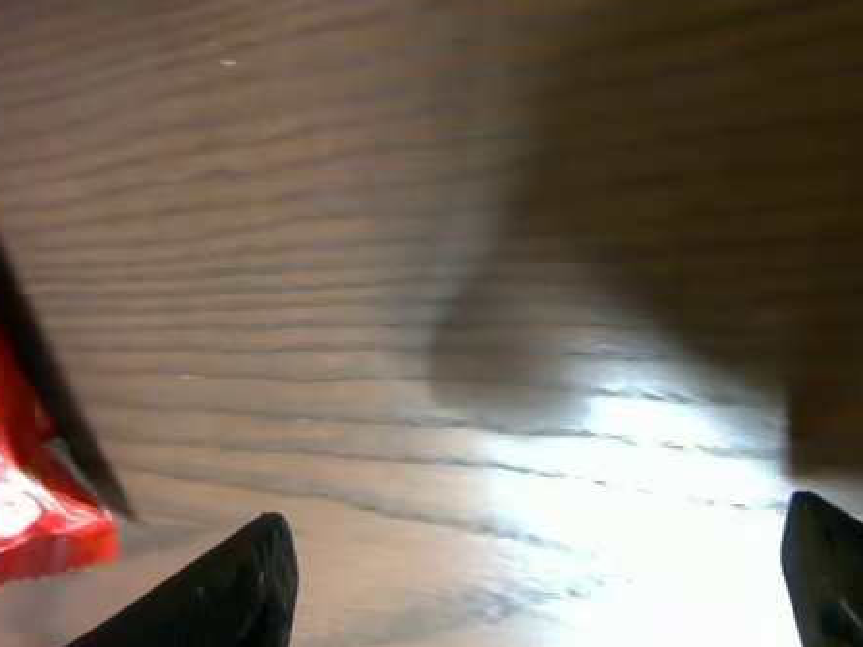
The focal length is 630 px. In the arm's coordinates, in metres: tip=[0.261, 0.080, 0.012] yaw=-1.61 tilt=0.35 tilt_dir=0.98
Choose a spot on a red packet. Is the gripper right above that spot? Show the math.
Red packet: at (47, 534)
Spot straight below the gripper: (563, 481)
Error right in the picture: about -0.129 m
Error up in the picture: about -0.032 m
Picture right, in the arm's axes = (cos(yaw), sin(yaw)) = (cos(-1.61), sin(-1.61)) = (-0.039, -0.999)
Picture up, in the arm's axes = (-sin(yaw), cos(yaw)) = (0.999, -0.039)
Move = error right * picture right + error up * picture up = -0.129 * (-0.039, -0.999) + (-0.032) * (0.999, -0.039) = (-0.027, 0.130) m
Target = tip + move = (0.261, 0.080) + (-0.027, 0.130) = (0.234, 0.210) m
Distance to move = sqrt((-0.027)^2 + 0.130^2) = 0.133 m
Lined up (within 0.02 m)? 0.133 >= 0.02, so no
